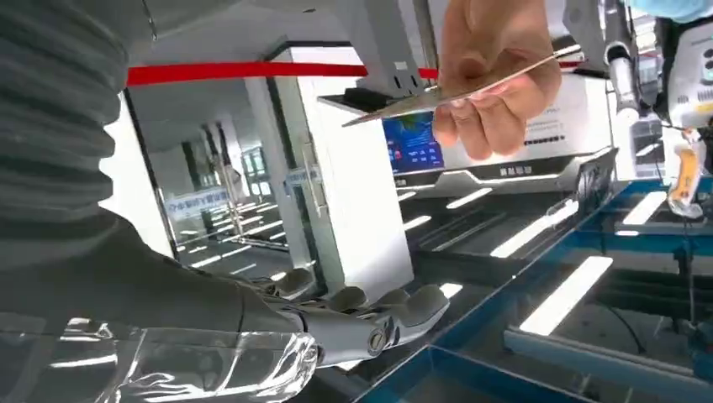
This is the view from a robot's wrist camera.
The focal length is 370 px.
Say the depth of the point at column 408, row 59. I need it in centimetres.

136

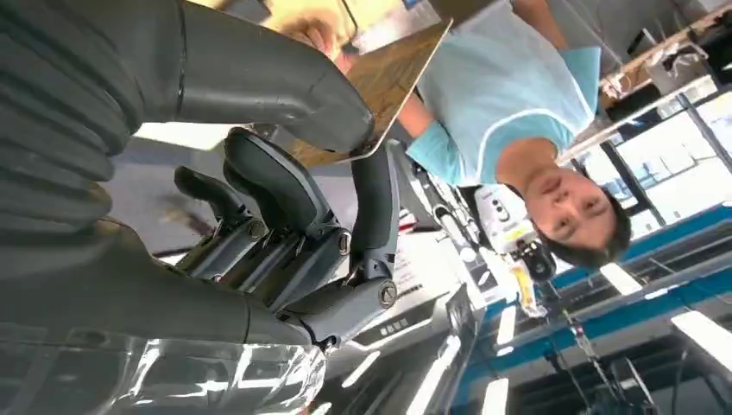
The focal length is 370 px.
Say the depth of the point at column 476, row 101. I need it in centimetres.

82

